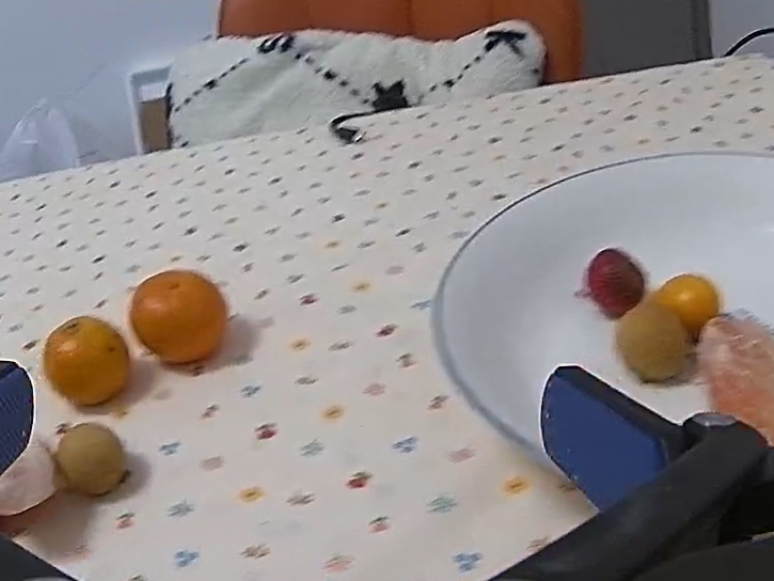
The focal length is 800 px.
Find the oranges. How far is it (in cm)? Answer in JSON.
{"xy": [88, 358], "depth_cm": 31.8}
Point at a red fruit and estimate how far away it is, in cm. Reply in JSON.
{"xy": [616, 281], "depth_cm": 28.5}
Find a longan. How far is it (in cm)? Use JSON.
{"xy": [651, 342], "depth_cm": 24.8}
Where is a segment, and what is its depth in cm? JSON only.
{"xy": [758, 377], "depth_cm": 21.2}
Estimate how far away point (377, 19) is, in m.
1.032
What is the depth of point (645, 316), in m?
0.255
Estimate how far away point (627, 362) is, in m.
0.256
